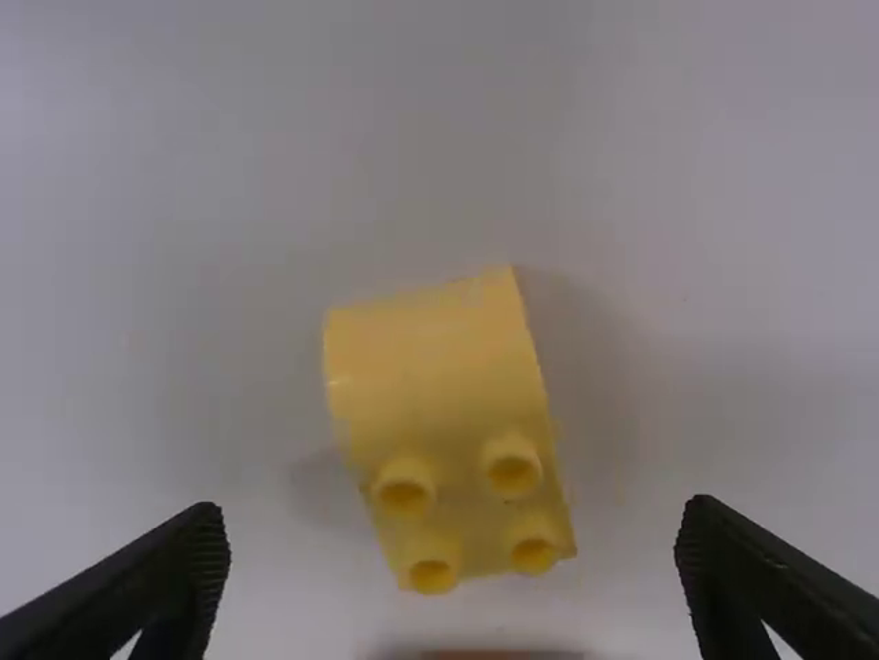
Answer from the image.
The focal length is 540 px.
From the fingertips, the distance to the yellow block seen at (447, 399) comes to 3.0 cm.
